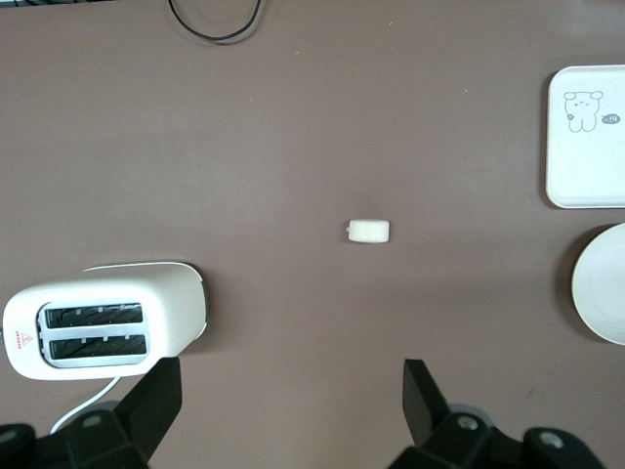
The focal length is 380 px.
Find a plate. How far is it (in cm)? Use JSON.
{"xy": [598, 285], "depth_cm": 60.6}
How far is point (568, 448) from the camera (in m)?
0.091
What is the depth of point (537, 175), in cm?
60.7
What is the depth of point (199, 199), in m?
0.625
